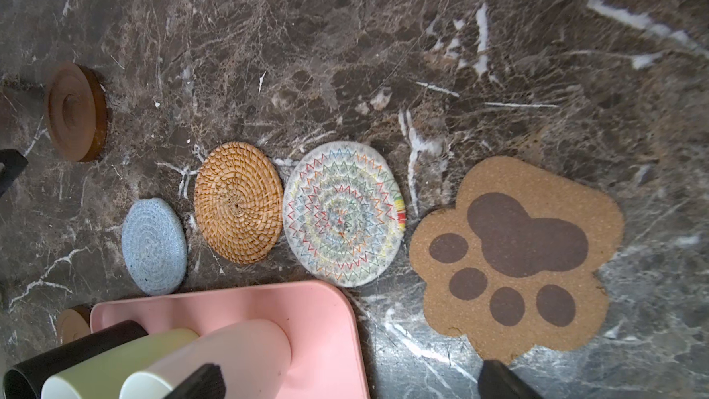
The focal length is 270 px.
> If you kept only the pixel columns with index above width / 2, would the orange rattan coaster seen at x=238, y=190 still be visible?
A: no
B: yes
A: no
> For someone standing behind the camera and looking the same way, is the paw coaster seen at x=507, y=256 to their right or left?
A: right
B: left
A: right
